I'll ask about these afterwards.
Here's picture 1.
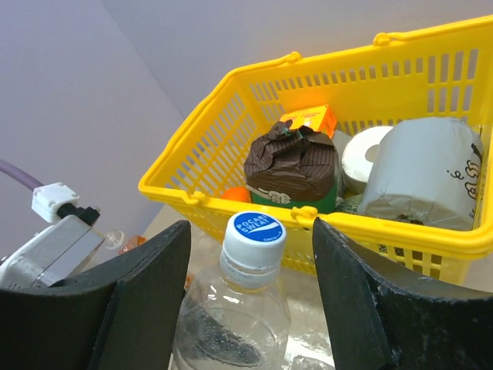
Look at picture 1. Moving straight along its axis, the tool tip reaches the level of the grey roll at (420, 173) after 12.2 cm.
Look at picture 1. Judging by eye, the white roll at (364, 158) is 47.1 cm from the camera.
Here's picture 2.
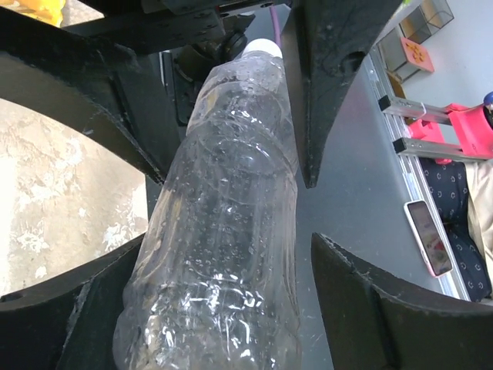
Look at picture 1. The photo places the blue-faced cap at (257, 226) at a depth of 14.7 cm.
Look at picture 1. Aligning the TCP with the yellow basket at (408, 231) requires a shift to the right.
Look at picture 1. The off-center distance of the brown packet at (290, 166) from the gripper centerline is 4.3 cm right.
